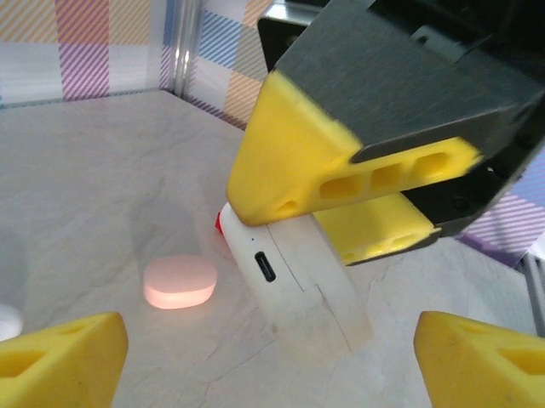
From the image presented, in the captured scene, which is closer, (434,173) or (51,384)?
(51,384)

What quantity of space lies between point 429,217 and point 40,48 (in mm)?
580

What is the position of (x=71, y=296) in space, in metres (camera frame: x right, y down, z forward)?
(-0.150, 0.070, 0.254)

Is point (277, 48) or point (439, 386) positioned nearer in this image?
point (439, 386)

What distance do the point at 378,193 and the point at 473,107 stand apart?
0.03m

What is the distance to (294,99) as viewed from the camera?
0.08m

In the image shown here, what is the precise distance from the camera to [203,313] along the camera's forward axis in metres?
0.28

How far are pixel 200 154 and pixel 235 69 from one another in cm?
26.9

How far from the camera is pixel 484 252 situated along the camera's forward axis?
559mm

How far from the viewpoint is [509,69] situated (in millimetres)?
77

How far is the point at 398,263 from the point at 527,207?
269 millimetres

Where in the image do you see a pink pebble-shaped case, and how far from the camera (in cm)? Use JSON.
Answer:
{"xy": [179, 284], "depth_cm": 26.1}

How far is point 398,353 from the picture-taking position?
29.6 cm

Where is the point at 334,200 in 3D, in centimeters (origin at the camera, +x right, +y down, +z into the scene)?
(1.7, -0.1, 8.8)

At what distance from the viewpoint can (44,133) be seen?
0.43m

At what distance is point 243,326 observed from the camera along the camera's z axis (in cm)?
27.5

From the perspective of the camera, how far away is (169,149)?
0.49m

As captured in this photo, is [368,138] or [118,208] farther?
[118,208]
